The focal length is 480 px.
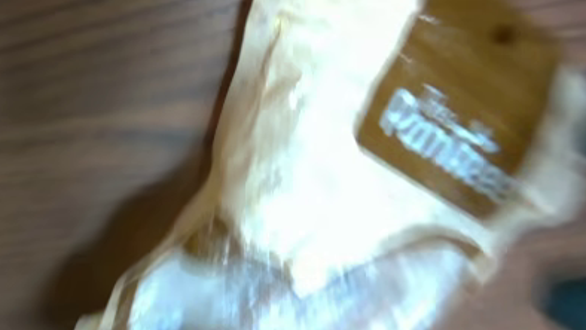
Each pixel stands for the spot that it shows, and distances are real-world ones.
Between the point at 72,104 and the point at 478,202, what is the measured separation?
164 millimetres

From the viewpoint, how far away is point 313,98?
173 millimetres

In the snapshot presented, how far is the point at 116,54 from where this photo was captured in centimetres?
15.0

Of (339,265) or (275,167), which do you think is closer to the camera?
(275,167)

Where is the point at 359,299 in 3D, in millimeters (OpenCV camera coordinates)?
(29, 59, 213)

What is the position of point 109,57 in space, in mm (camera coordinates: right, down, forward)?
(-58, -34, 150)

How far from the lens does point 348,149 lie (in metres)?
0.18

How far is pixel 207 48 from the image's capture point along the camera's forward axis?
0.16m

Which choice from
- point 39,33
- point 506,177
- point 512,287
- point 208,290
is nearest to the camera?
point 39,33

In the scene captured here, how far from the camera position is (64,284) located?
0.18 m

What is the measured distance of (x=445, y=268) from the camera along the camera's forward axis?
0.22m

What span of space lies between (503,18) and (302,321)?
5.50 inches

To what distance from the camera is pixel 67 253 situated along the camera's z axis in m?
0.18

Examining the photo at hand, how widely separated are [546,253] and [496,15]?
0.12m

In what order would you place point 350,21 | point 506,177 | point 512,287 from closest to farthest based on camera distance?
point 350,21
point 506,177
point 512,287

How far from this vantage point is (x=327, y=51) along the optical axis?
0.547ft

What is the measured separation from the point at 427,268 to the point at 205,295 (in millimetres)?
99

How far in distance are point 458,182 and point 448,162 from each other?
11 mm

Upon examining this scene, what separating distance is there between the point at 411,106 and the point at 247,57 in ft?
0.21

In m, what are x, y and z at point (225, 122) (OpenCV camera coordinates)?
(-0.024, -0.015, 0.169)

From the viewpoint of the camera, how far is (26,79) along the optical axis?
14.7cm

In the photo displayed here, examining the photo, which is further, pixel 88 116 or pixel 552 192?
pixel 552 192

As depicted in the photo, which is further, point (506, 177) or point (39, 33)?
point (506, 177)
